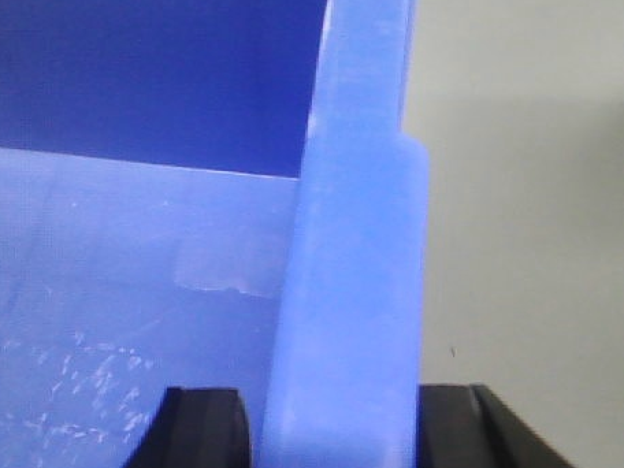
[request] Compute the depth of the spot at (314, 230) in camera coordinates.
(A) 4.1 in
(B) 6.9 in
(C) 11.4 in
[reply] A
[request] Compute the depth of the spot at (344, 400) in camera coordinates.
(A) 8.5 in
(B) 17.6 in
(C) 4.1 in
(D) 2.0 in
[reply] C
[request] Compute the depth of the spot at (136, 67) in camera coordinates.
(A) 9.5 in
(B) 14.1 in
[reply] A
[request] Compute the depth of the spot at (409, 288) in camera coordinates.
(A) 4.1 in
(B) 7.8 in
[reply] A
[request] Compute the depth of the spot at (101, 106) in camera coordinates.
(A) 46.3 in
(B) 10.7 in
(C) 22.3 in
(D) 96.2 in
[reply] B
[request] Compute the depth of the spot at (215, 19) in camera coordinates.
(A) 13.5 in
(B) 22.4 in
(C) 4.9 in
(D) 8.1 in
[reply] D
